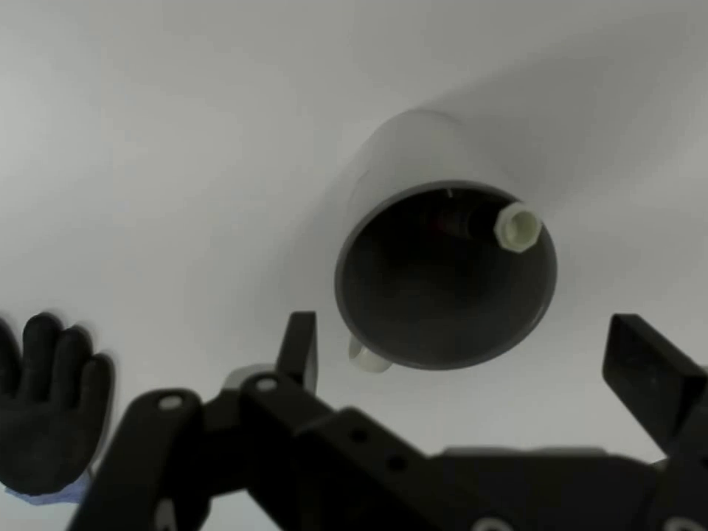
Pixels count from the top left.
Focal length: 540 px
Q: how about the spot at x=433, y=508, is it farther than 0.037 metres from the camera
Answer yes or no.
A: yes
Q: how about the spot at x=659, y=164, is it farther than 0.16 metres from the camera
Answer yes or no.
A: yes
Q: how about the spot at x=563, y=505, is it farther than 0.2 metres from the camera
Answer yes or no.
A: no
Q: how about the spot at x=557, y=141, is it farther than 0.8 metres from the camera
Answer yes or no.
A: no
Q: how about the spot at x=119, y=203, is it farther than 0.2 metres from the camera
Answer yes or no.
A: yes
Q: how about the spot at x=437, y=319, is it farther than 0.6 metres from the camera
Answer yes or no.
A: no
